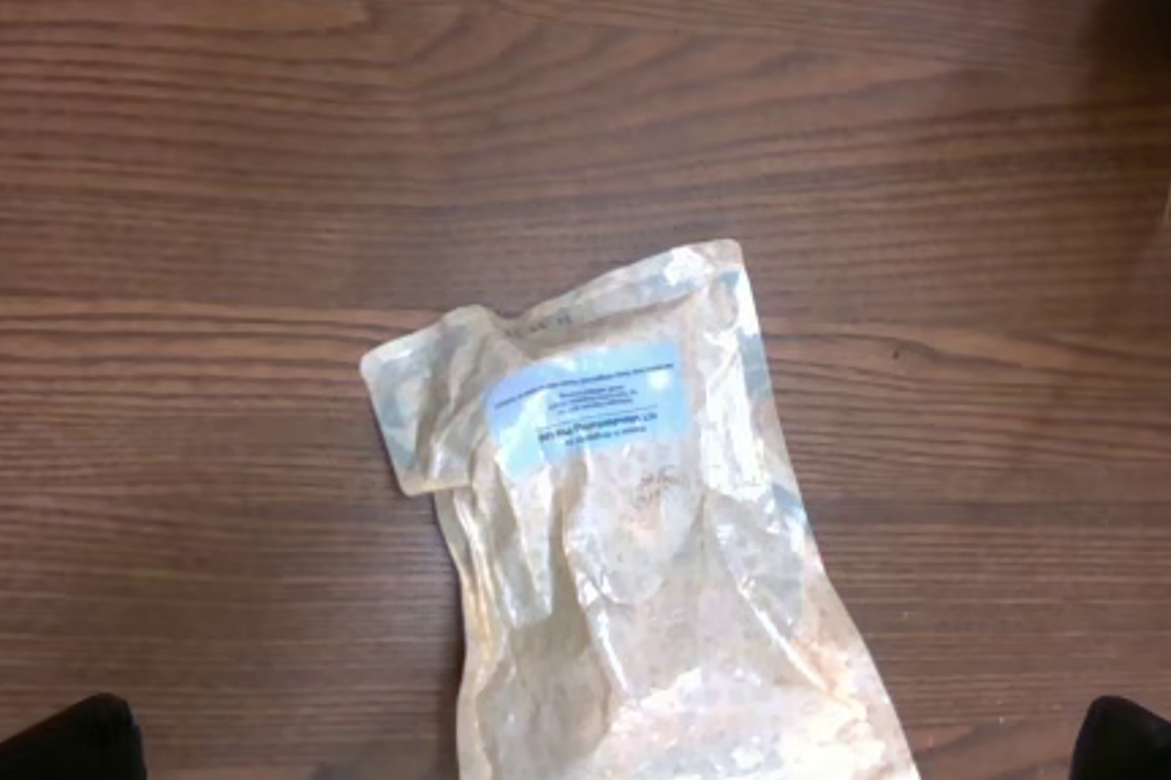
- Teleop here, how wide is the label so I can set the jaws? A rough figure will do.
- 33 millimeters, roughly.
